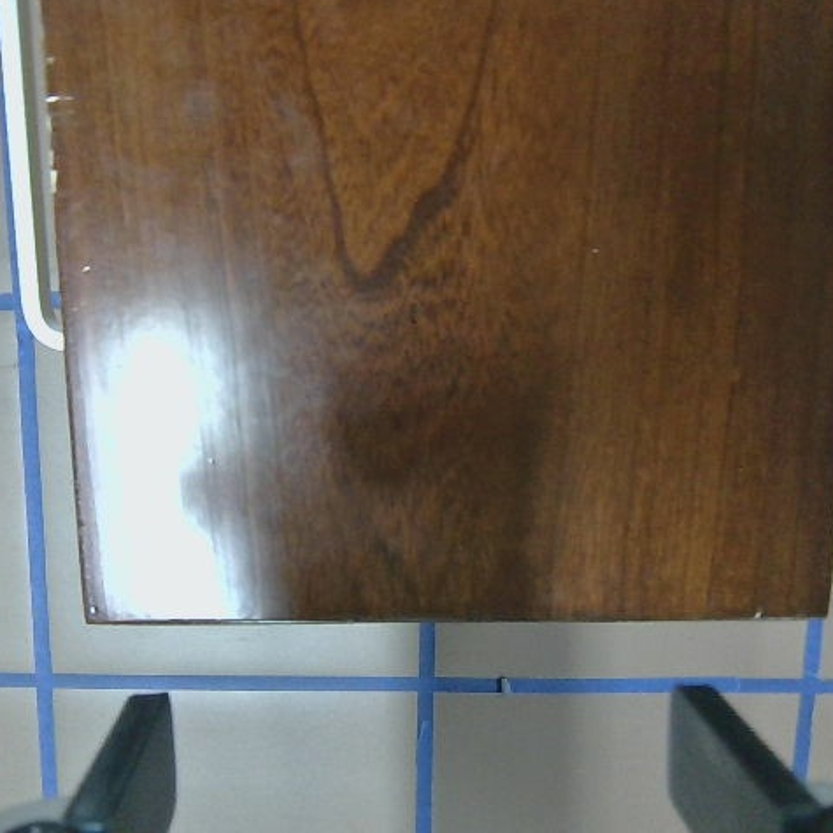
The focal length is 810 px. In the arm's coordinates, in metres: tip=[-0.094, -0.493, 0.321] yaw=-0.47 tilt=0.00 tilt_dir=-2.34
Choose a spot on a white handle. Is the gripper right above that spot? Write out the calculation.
White handle: at (21, 139)
Where the gripper would land: (391, 542)
Gap right in the picture ≈ -0.137 m
Gap up in the picture ≈ 0.148 m
Picture right, in the arm's axes = (cos(yaw), sin(yaw)) = (cos(-0.47), sin(-0.47)) = (0.892, -0.453)
Picture up, in the arm's axes = (-sin(yaw), cos(yaw)) = (0.453, 0.892)
Move = gap right × picture right + gap up × picture up = -0.137 × (0.892, -0.453) + 0.148 × (0.453, 0.892) = (-0.055, 0.194) m
Target = tip + move = (-0.094, -0.493) + (-0.055, 0.194) = (-0.149, -0.299) m
Distance to move = √((-0.055)² + 0.194²) = 0.202 m
Lined up (within 0.02 m)? 0.202 ≥ 0.02, so no
